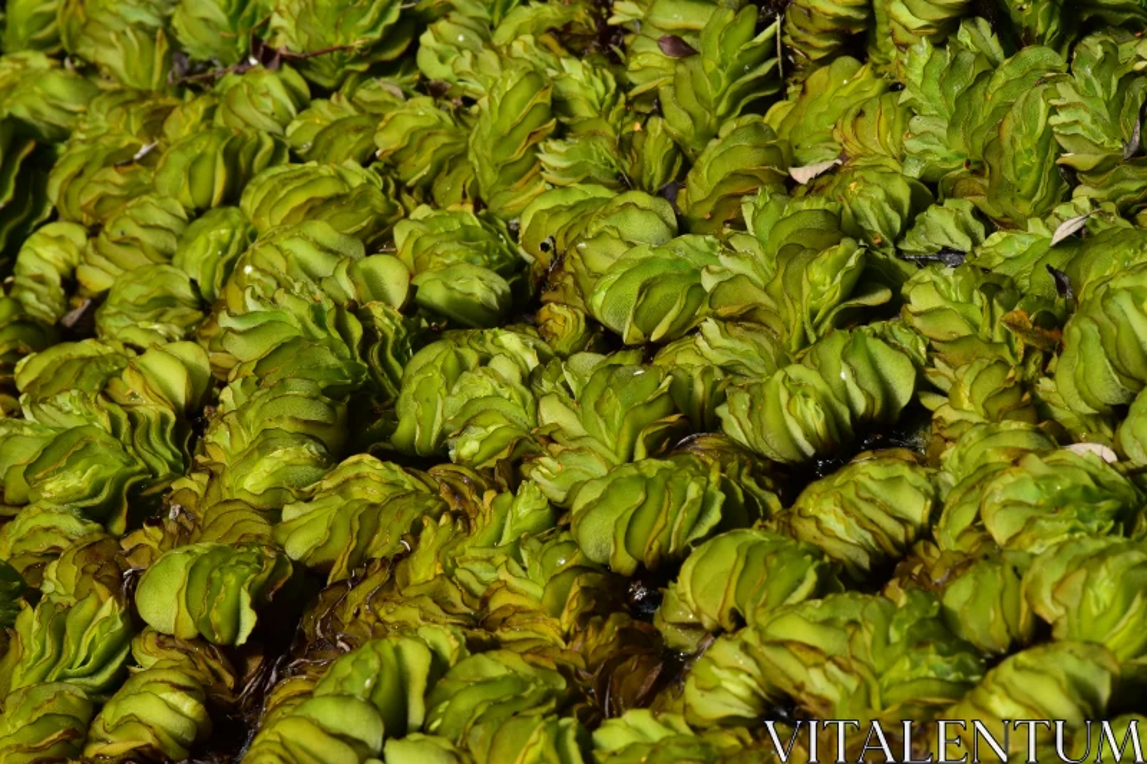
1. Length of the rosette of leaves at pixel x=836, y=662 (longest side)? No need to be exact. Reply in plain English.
I'd say 6 cm.
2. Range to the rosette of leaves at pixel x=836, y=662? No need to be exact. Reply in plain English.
That's 43 cm.
